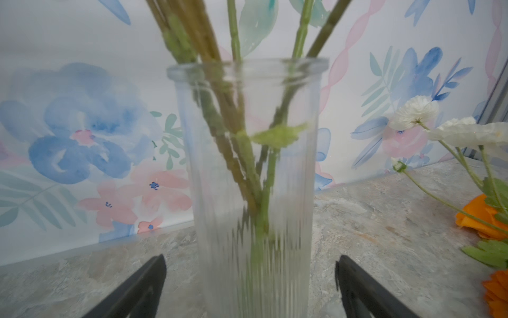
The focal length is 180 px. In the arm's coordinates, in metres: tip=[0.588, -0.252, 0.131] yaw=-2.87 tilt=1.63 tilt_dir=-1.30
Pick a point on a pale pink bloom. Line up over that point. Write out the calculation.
Pale pink bloom: at (157, 182)
Where the gripper would land: below the picture
Error right in the picture ≈ -0.138 m
Error up in the picture ≈ 0.172 m
Picture right, in the arm's axes = (cos(yaw), sin(yaw)) = (cos(-2.87), sin(-2.87)) = (-0.963, -0.268)
Picture up, in the arm's axes = (-sin(yaw), cos(yaw)) = (0.268, -0.963)
Move = error right · picture right + error up · picture up = -0.138 · (-0.963, -0.268) + 0.172 · (0.268, -0.963) = (0.179, -0.129) m
New position = tip + move = (0.588, -0.252) + (0.179, -0.129) = (0.767, -0.381) m
Length of the move = √(0.179² + (-0.129)²) = 0.221 m
Lined up to begin with (within 0.02 m)? 0.221 ≥ 0.02, so no
